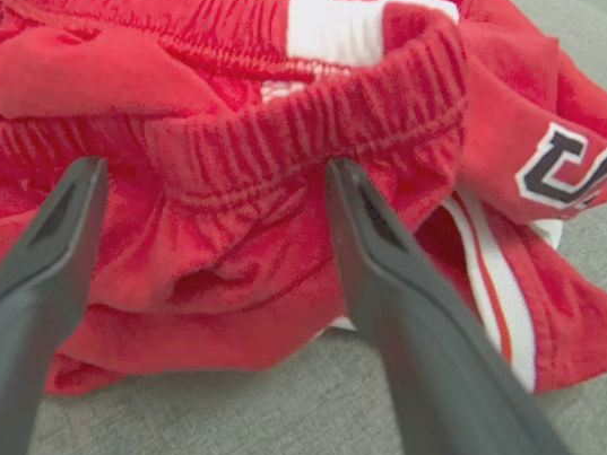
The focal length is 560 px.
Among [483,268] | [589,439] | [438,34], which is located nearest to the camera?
[438,34]

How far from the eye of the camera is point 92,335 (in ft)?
0.437

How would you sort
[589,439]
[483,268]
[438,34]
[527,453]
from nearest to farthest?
[527,453] < [438,34] < [483,268] < [589,439]

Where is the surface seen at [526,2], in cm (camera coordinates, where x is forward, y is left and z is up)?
(46.5, -18.1, 18.4)

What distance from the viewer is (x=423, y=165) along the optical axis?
113 millimetres

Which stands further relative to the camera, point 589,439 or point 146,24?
point 589,439

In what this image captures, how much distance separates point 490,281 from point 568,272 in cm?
3.7

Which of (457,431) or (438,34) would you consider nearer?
(457,431)

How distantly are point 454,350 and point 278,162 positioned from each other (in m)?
0.047

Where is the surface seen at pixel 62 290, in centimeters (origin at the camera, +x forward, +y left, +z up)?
(7.8, 3.5, -1.0)

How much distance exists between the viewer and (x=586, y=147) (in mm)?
161

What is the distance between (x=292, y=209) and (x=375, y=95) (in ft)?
0.095

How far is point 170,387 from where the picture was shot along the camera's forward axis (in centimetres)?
16.7

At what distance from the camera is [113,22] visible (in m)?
0.110

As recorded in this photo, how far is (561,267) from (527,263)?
0.016 meters

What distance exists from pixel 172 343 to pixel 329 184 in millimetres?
59

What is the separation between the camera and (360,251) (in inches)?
3.41

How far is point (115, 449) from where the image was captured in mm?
152

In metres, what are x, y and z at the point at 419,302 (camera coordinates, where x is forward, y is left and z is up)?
(0.080, -0.015, -0.010)

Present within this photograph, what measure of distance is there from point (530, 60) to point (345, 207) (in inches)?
5.03

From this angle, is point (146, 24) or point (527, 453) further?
point (146, 24)

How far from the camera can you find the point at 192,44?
107 millimetres

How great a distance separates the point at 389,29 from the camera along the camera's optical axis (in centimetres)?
10.3
